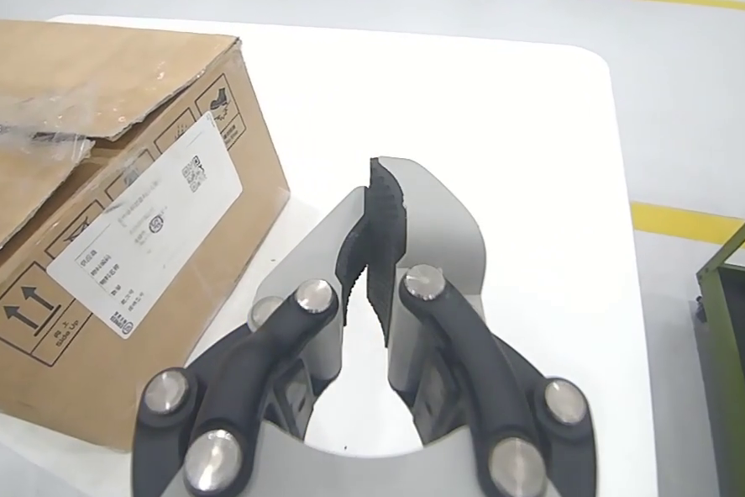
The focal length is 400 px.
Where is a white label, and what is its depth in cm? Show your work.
Pixel: (147, 234)
Edge pixels: (84, 305), (230, 158)
Span in pixels = sqrt((230 - 84)**2 + (305 - 158)**2) = 207 px
Physical span ~ 12.1 cm
Depth = focal length * physical span / span in pixels = 400 * 12.1 / 207 = 23.4 cm
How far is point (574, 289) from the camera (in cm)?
30.4
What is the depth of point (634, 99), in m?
1.362
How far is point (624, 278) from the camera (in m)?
0.306
